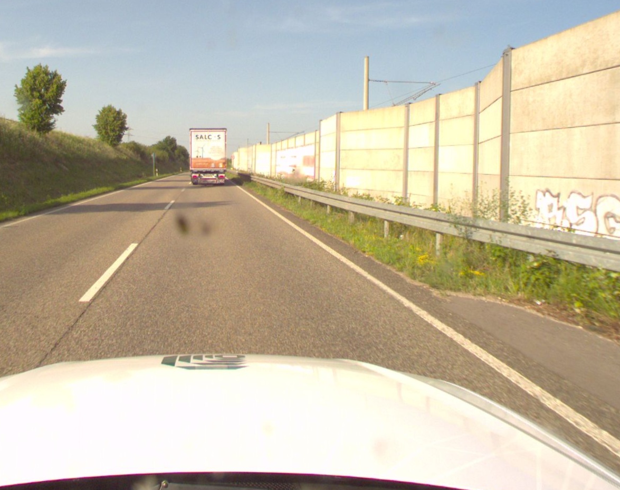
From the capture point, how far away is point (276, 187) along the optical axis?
24.1 m

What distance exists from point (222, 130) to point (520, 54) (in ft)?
78.0

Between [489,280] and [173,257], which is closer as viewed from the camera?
[489,280]

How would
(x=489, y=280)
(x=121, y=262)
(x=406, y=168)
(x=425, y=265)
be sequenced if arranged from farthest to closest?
(x=406, y=168) → (x=425, y=265) → (x=121, y=262) → (x=489, y=280)

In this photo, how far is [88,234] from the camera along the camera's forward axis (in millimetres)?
10334

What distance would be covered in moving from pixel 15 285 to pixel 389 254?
5470 millimetres

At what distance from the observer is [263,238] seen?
10.6 m

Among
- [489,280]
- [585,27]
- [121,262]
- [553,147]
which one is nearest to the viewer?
[489,280]

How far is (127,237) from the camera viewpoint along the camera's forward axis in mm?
10115

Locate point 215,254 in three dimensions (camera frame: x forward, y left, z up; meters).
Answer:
(8.58, 1.64, -0.17)

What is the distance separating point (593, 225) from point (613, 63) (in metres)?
2.96

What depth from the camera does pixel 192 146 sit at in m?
33.6

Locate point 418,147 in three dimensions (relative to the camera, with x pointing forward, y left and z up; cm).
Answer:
(2319, -439, 423)

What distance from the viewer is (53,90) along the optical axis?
3622 centimetres

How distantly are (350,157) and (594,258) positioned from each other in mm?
22187

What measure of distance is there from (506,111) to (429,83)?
19.1 m

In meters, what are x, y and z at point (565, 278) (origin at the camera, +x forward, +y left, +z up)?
(6.58, -2.70, -0.29)

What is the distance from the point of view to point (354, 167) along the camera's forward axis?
27588mm

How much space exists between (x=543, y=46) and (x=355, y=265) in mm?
7545

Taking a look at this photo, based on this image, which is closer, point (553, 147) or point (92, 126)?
point (553, 147)

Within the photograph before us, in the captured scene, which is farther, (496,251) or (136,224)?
(136,224)

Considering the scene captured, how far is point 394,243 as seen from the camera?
10.0m

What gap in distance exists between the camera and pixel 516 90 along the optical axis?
13.2m
